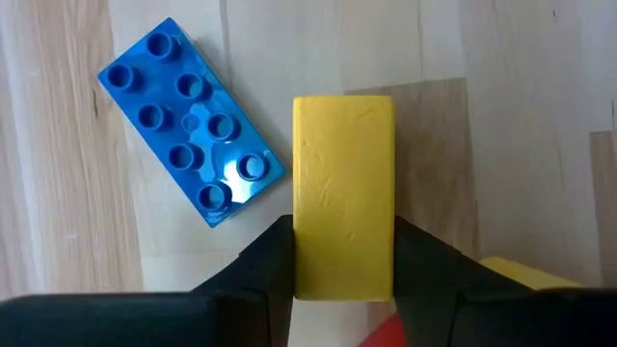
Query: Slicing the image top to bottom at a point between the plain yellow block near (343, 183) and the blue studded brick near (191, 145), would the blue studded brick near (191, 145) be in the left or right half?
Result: Left
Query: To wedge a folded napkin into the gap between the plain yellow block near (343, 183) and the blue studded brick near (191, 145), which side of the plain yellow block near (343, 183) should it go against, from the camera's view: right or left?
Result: Left
